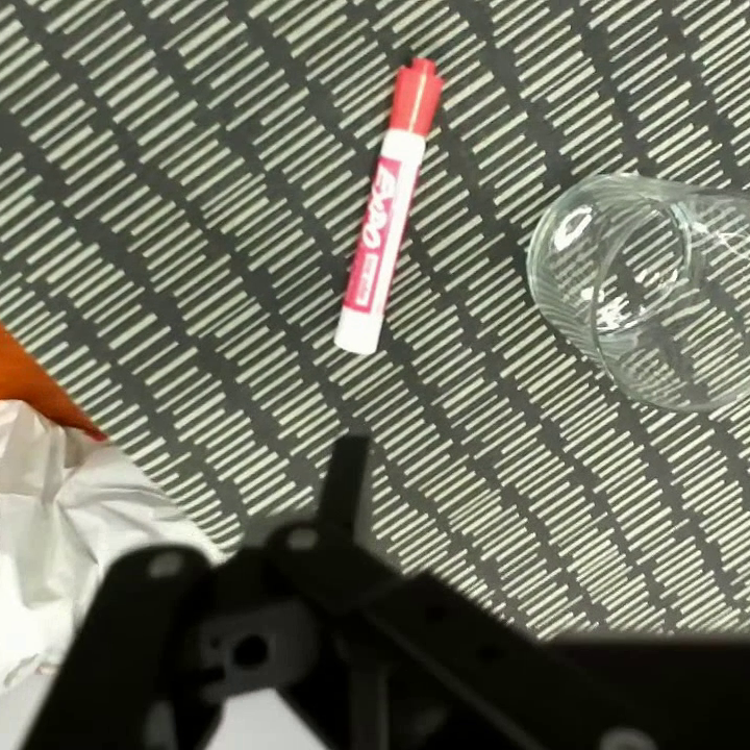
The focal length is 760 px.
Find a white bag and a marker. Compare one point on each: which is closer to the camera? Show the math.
White bag: pixel (80, 506), depth ~ 78.0 cm
Marker: pixel (419, 84), depth ~ 29.8 cm
Depths: 29.8 < 78.0
Closer to the camera: marker
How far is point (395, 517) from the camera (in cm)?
37.2
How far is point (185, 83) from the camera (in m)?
0.29
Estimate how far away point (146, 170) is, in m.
0.30
